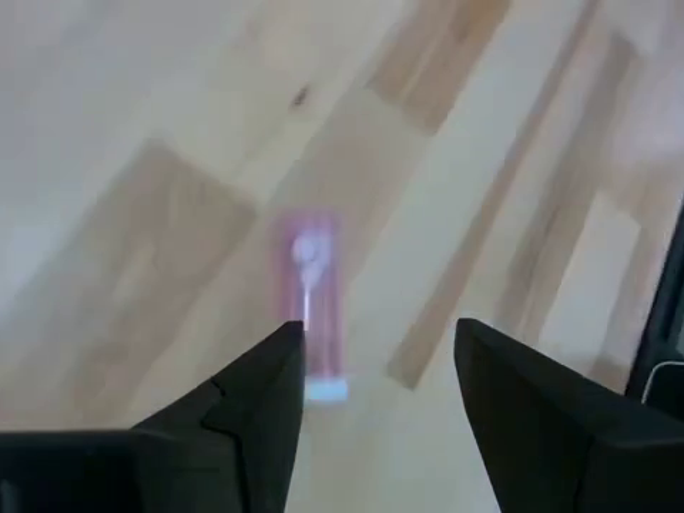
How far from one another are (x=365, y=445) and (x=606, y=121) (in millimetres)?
208

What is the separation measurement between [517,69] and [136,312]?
20.8 centimetres

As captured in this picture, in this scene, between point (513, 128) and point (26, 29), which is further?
point (513, 128)

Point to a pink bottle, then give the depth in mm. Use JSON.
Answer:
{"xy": [314, 302], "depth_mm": 175}

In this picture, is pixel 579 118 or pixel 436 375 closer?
pixel 436 375

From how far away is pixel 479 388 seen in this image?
92 mm

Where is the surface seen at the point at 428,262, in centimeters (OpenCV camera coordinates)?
(3.6, 0.3, 19.4)

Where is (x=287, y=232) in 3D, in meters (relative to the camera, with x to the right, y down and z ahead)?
(-0.021, -0.009, 0.177)

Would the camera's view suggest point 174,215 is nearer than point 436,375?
Yes

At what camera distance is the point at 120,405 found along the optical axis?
0.149 meters

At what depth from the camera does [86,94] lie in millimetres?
160

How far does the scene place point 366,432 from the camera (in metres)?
0.174

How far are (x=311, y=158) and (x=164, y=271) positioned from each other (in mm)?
71

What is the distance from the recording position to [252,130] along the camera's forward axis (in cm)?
17.9

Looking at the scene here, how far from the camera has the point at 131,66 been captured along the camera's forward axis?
167 mm

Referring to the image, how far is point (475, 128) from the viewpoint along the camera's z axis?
21.4 cm

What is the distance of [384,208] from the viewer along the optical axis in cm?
19.2

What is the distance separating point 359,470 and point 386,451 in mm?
13
